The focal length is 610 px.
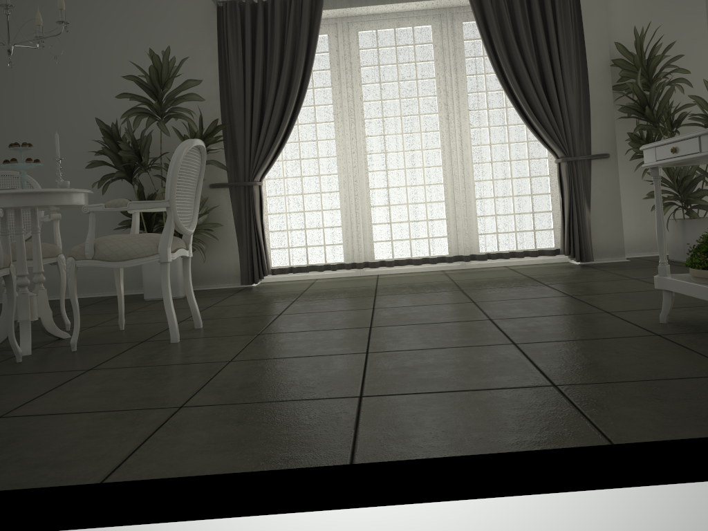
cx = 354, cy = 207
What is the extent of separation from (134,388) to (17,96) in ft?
15.1

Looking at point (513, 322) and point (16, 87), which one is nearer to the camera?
point (513, 322)

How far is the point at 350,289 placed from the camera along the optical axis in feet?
15.9

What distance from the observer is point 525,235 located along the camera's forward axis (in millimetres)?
5524

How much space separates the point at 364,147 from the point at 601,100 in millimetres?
2181

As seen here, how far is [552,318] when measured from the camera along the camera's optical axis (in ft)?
9.95

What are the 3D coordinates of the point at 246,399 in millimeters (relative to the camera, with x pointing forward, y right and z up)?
(2012, -354, -633)

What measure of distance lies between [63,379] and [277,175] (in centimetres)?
330

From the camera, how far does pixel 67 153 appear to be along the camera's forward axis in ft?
18.9

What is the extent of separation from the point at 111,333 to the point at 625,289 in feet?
10.2

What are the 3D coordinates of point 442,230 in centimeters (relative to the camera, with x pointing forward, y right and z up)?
(556, 80, -21)

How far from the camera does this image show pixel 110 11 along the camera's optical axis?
18.9 ft

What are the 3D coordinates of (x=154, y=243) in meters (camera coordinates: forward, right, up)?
(3.17, -1.04, -0.18)

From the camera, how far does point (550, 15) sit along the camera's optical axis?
5272mm

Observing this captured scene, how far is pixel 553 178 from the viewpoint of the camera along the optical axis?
543 cm

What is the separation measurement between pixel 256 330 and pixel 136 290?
284 cm

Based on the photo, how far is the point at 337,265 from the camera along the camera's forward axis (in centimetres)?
559

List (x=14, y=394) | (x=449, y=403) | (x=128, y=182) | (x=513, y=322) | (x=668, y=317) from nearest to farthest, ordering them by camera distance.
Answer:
(x=449, y=403) < (x=14, y=394) < (x=668, y=317) < (x=513, y=322) < (x=128, y=182)

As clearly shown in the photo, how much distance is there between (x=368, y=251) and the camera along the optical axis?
5.54 m

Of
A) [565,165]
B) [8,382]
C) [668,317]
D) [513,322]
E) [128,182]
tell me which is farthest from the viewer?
[128,182]

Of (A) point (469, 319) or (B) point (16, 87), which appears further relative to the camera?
(B) point (16, 87)

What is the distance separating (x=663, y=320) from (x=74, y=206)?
3.04 meters
